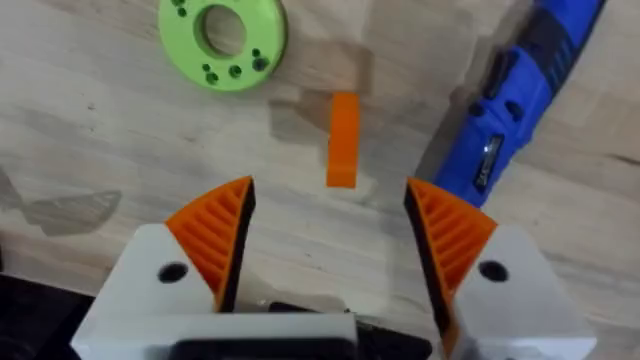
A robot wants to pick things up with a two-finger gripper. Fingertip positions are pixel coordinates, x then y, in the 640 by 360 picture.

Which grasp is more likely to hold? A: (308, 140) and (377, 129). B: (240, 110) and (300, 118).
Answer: A

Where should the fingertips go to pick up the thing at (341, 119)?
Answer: [[314, 138], [372, 144]]

